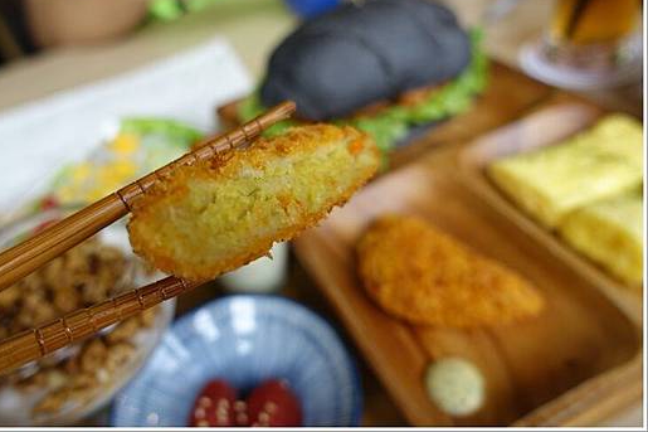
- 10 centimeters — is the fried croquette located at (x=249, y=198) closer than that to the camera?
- no
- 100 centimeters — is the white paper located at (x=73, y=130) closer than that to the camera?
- yes
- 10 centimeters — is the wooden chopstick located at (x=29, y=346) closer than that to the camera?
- no
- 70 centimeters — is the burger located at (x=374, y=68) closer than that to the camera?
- yes
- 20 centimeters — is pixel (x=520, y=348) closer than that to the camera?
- no
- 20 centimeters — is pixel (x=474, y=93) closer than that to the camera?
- no
